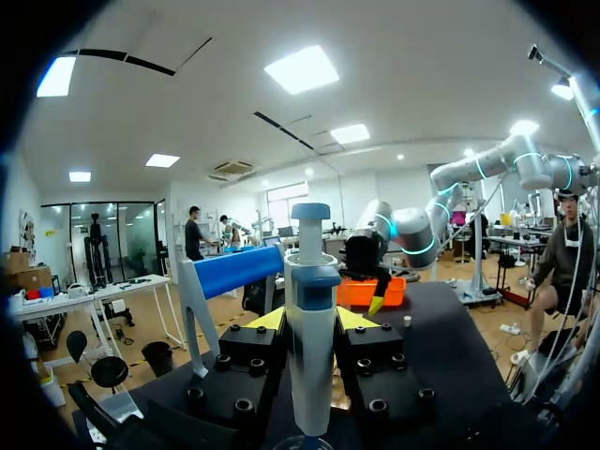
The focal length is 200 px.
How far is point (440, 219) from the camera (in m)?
0.551
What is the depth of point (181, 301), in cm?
28.8
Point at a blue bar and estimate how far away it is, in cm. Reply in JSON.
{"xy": [221, 274], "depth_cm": 33.7}
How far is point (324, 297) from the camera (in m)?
0.080
